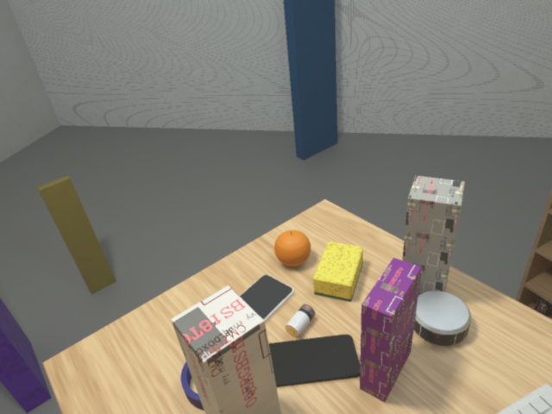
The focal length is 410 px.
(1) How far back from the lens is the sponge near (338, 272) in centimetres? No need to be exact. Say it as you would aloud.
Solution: Seventy-one centimetres.
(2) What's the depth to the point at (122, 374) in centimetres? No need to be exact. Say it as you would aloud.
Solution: Sixty-three centimetres.
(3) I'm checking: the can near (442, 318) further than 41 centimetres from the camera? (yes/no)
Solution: Yes.
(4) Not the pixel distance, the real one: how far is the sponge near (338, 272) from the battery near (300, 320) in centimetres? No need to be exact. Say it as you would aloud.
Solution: Eleven centimetres.
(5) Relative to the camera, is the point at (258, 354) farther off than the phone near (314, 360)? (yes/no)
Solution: No.
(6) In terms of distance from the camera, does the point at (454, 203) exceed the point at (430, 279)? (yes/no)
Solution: No.
